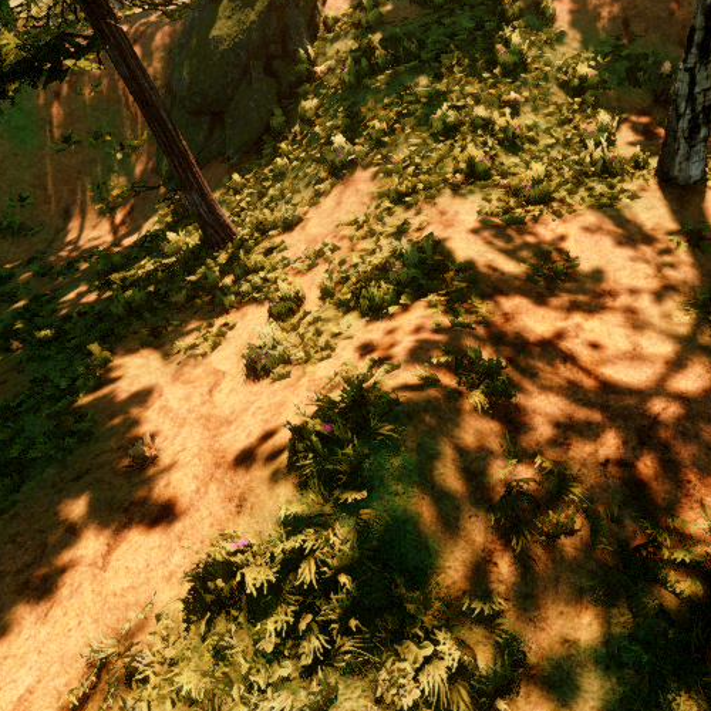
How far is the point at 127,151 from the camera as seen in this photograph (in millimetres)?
13265

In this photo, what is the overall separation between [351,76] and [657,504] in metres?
10.2

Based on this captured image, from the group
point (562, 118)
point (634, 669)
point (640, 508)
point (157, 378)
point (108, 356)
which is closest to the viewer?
point (634, 669)

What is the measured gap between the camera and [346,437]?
3513mm

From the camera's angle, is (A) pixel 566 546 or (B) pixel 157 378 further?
(B) pixel 157 378

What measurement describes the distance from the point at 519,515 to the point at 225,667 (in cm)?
230

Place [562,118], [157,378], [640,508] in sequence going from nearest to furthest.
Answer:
[640,508] < [157,378] < [562,118]

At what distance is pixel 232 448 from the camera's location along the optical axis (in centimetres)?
477

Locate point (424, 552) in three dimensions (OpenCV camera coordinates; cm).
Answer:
(51, 142, 329)

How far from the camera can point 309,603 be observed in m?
3.12

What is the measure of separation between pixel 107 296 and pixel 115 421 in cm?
436

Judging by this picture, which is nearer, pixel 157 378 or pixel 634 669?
pixel 634 669

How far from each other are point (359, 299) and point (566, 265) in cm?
281

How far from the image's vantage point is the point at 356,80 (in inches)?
397

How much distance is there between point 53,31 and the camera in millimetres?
15817

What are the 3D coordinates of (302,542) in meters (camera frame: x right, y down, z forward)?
(-0.35, 1.26, 3.14)

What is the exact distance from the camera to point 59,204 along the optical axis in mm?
13475

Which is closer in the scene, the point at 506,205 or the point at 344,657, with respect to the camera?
the point at 344,657

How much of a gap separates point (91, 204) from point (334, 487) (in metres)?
13.4

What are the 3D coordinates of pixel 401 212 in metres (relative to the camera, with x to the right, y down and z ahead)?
(0.81, -2.46, 7.71)

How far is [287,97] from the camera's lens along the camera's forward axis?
37.5ft

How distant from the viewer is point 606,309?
203 inches

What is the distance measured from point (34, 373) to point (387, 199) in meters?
6.38
